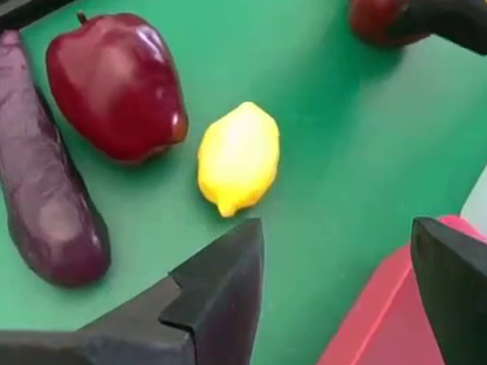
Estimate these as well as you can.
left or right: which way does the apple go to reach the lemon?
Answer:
right
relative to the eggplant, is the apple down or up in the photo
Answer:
up
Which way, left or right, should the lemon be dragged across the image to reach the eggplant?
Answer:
left
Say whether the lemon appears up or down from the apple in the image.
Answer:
down
